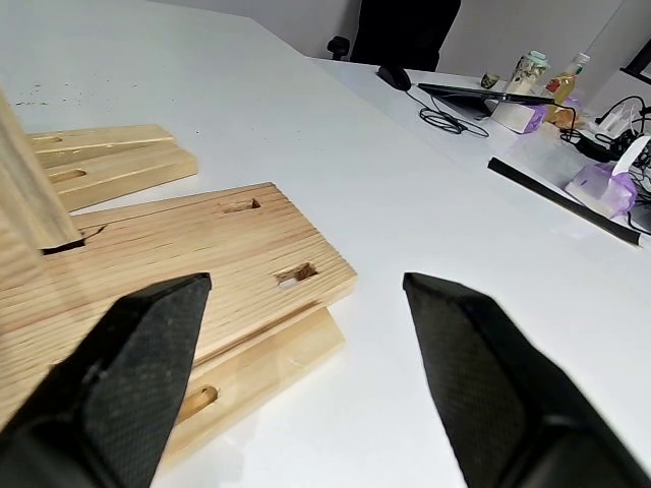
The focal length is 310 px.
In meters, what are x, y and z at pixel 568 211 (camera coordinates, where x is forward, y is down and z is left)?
(0.481, -0.078, -0.387)

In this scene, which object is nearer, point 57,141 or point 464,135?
point 57,141

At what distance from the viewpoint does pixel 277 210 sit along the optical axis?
25.6 cm

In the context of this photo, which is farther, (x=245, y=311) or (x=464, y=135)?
(x=464, y=135)

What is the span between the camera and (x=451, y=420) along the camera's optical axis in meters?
0.073

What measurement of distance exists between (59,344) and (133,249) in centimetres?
6.8

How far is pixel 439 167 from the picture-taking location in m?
0.464

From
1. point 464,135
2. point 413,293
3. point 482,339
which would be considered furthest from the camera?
point 464,135

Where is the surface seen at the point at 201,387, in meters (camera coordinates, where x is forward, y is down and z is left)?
(0.158, 0.064, 0.060)

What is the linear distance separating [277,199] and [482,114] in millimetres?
696

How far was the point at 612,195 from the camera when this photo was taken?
0.545 meters

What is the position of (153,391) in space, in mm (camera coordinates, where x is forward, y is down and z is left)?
(67, 28, 36)

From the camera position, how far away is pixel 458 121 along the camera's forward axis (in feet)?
2.113

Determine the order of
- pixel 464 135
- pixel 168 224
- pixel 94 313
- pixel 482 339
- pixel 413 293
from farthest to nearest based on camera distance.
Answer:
pixel 464 135, pixel 168 224, pixel 94 313, pixel 413 293, pixel 482 339

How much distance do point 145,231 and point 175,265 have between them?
0.036 metres

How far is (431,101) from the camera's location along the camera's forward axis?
0.693 metres

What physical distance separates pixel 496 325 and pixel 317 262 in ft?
0.560

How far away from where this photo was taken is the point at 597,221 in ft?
1.567

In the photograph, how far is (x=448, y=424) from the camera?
7.5 centimetres

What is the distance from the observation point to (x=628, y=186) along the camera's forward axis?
0.535 m

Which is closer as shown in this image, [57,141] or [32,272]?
[32,272]

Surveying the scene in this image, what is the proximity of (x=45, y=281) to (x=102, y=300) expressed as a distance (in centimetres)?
3.2

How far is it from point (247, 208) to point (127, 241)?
0.088 meters
